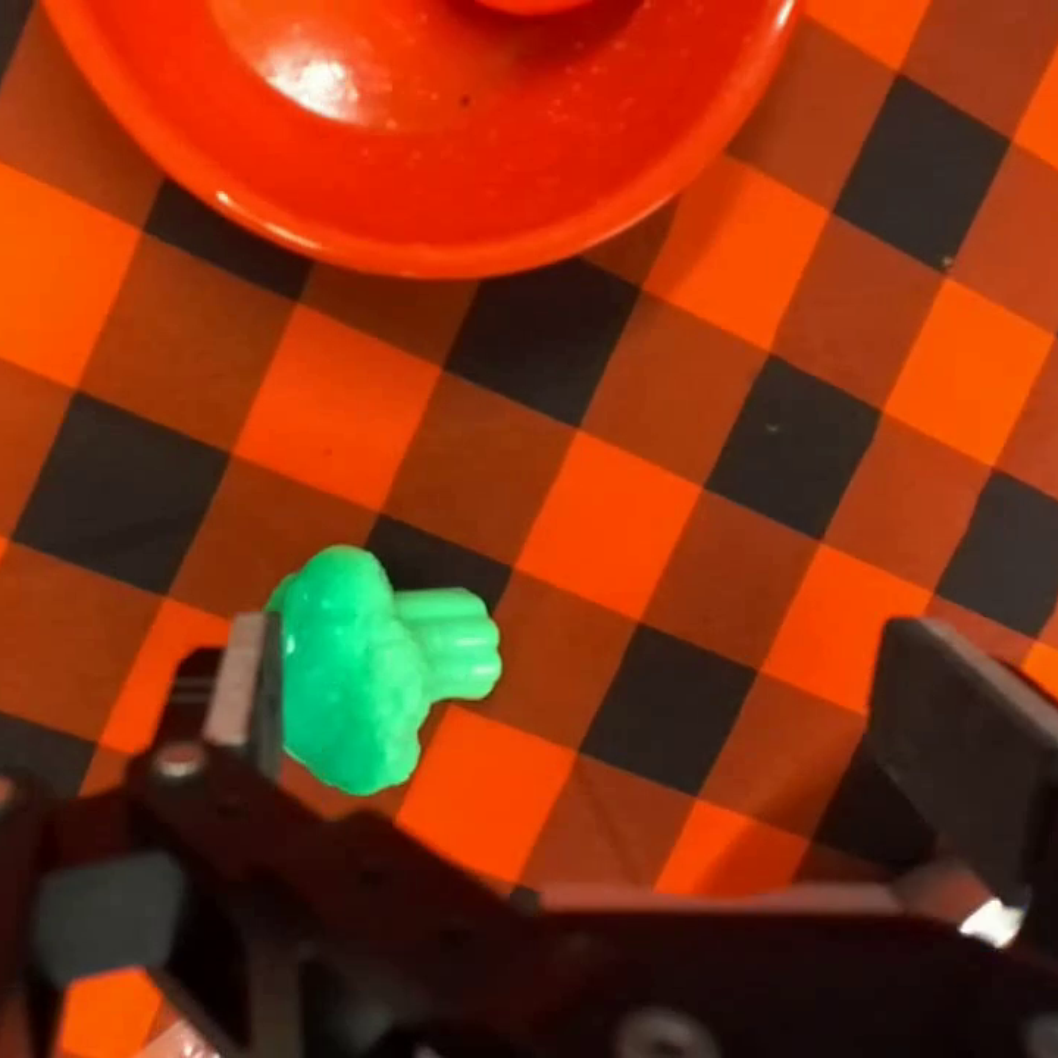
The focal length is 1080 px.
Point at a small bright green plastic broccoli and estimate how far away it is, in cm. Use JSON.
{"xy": [391, 651], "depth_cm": 24.0}
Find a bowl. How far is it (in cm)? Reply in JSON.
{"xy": [431, 137], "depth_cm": 27.0}
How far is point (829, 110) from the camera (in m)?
0.294
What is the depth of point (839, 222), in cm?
30.0
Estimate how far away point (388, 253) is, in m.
0.221
